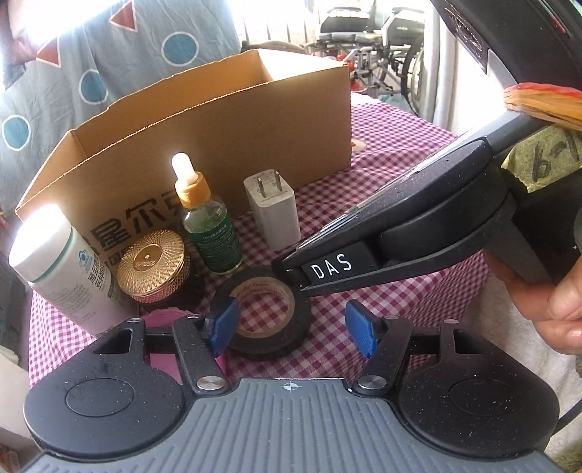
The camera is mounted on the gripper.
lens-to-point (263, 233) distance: 20 centimeters.
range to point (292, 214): 19 centimeters.
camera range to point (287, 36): 138 centimeters.
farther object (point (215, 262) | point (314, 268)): Point (215, 262).
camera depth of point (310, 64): 23 centimeters.
